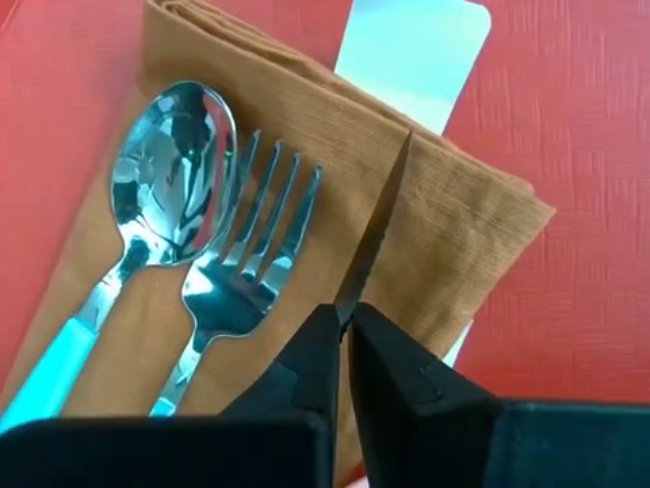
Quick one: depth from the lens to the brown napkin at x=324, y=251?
around 12.5cm

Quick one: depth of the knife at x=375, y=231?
around 11.9cm

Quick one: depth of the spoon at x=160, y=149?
around 12.4cm

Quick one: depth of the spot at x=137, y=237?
around 13.4cm

